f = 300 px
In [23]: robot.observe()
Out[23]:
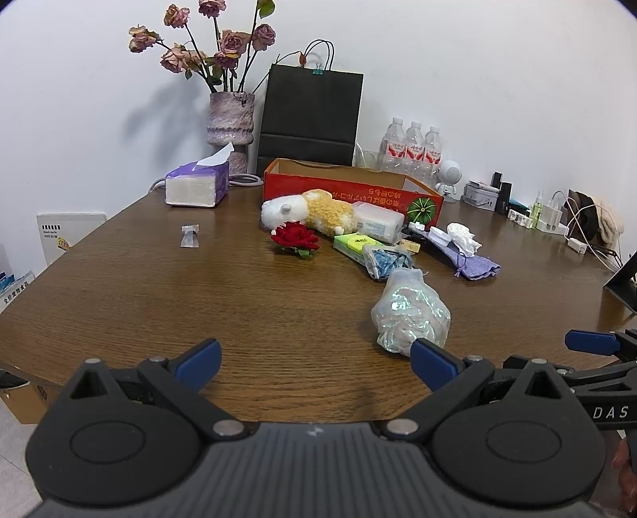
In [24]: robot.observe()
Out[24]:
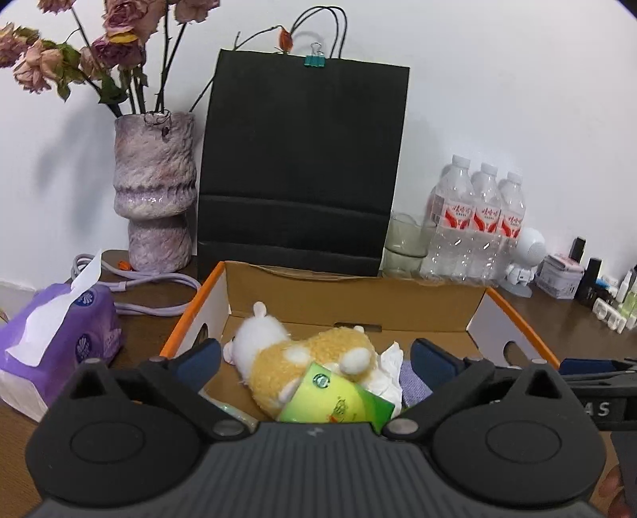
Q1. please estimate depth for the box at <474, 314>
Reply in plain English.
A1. It's 35cm away.

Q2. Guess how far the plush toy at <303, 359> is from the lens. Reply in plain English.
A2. About 21cm.

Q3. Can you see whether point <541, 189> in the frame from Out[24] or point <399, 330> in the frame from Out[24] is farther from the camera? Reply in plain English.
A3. Farther: point <541, 189> in the frame from Out[24]

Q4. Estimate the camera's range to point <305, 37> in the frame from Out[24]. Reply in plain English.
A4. About 37cm.

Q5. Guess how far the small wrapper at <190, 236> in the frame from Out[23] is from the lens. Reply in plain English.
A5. About 37cm.

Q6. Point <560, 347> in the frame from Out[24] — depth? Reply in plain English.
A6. Estimated at 34cm.

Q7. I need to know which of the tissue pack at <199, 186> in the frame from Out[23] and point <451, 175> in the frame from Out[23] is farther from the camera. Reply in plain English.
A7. Looks like point <451, 175> in the frame from Out[23].

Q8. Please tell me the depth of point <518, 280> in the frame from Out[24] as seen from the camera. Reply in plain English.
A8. About 51cm.

